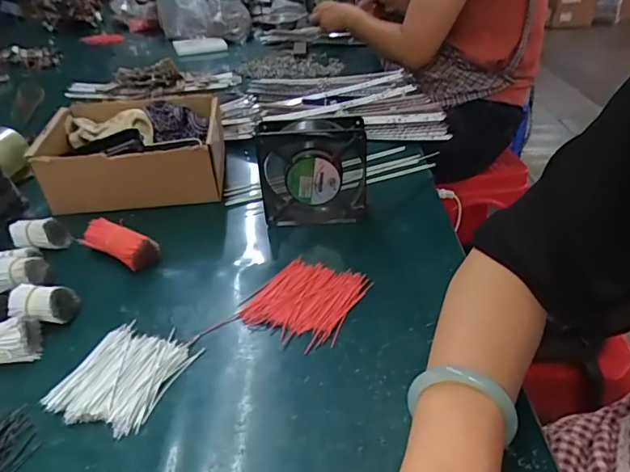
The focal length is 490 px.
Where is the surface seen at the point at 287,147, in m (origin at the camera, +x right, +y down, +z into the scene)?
(-0.030, -0.096, 0.530)

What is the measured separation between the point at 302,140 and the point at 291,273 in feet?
0.48

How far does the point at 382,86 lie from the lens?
87.6cm

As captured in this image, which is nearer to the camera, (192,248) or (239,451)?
(239,451)

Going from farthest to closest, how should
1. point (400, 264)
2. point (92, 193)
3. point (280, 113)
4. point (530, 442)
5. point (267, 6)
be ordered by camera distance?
point (267, 6) → point (280, 113) → point (92, 193) → point (400, 264) → point (530, 442)

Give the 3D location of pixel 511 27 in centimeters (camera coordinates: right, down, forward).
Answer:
(41.7, -44.2, 103.4)

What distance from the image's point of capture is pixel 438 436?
0.956 feet

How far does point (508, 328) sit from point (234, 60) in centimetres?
111.0

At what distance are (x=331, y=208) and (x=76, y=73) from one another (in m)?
0.92

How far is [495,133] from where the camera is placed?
107.5 cm

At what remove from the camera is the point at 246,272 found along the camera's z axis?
0.51 metres

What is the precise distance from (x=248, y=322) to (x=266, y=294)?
0.04 metres

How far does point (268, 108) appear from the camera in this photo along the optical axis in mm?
832

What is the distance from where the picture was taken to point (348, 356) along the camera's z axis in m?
0.41

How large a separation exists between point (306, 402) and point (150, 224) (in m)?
0.30

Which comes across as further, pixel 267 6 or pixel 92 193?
pixel 267 6

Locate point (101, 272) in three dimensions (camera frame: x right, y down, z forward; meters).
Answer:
(-0.226, 0.039, 0.515)

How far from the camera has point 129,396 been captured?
1.258 ft

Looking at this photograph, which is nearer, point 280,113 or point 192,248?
point 192,248

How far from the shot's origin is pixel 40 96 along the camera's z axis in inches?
25.91

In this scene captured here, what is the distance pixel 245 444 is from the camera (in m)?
0.35

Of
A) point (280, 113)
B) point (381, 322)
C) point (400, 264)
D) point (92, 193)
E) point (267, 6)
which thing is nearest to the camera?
point (381, 322)

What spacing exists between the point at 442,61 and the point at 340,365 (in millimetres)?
890
